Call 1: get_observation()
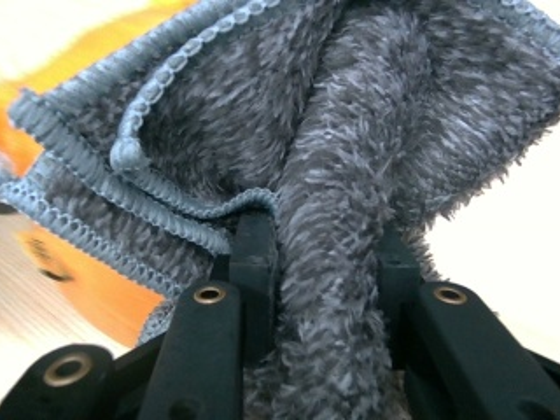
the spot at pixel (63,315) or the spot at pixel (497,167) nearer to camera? Looking at the spot at pixel (63,315) and the spot at pixel (497,167), the camera sits closer to the spot at pixel (497,167).
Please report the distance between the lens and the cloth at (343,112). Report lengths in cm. The cloth at (343,112) appears at a camera distance of 9 cm.
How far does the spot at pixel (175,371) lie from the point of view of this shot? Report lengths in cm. From the viewpoint of this photo, the spot at pixel (175,371) is 5 cm away.
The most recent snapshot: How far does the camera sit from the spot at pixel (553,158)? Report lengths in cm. The spot at pixel (553,158) is at a depth of 21 cm.
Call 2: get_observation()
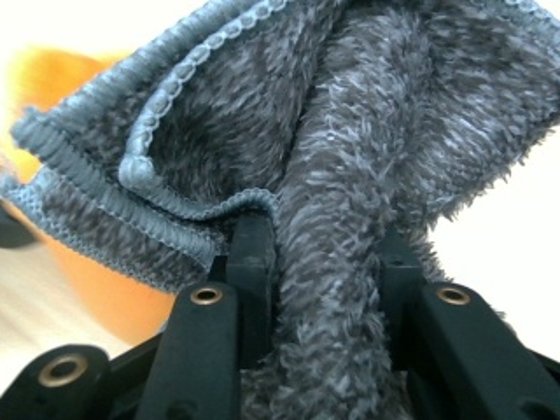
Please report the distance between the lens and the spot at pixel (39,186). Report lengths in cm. Judging by eye, the spot at pixel (39,186) is 7 cm from the camera.
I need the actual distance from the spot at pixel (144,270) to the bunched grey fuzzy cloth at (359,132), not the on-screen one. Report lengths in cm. As the crow flies, the spot at pixel (144,270) to the bunched grey fuzzy cloth at (359,132) is 6 cm.
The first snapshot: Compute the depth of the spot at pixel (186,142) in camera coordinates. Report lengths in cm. The estimated depth of the spot at pixel (186,142) from the camera is 9 cm.
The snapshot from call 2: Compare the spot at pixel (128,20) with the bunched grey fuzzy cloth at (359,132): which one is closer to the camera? Between the spot at pixel (128,20) and the bunched grey fuzzy cloth at (359,132), the lens is nearest to the bunched grey fuzzy cloth at (359,132).
